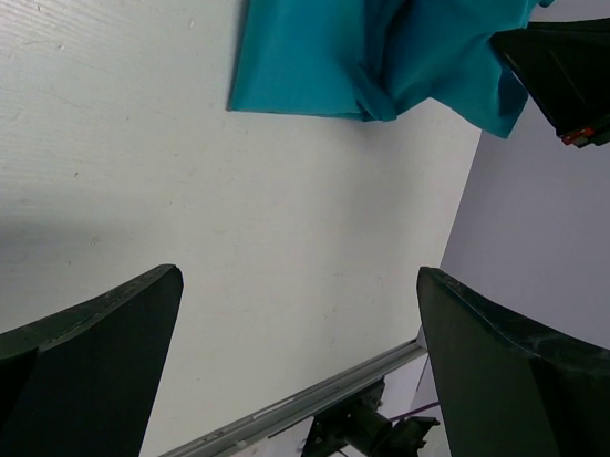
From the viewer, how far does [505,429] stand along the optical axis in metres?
0.081

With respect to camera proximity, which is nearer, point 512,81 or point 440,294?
point 440,294

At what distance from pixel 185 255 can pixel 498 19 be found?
277 mm

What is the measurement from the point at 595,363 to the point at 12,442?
9.4 cm

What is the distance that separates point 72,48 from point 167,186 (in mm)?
102

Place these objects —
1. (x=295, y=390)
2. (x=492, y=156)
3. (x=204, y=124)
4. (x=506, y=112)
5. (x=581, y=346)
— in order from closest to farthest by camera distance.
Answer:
(x=581, y=346) → (x=204, y=124) → (x=506, y=112) → (x=295, y=390) → (x=492, y=156)

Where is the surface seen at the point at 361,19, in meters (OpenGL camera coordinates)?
(0.049, 0.180, -0.371)

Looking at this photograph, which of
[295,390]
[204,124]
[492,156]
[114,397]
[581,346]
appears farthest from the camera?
[492,156]

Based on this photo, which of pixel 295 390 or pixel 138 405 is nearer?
pixel 138 405

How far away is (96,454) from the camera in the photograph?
0.317ft

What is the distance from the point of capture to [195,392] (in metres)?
0.392

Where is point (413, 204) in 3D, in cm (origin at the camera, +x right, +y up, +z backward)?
(15.6, 3.5, -62.2)

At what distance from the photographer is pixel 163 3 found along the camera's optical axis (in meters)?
0.261

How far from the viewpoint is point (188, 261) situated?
1.114 feet

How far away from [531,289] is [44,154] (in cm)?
78.2

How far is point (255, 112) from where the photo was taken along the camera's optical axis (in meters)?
0.341

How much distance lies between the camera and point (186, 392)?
38.4cm

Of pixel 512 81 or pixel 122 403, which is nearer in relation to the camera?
pixel 122 403

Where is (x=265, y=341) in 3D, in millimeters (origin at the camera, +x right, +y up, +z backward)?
(-41, -116, -449)

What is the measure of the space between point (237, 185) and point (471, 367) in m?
0.279

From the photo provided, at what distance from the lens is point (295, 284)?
45.9cm

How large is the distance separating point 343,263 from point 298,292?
3.16 inches

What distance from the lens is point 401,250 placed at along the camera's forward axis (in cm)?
64.0
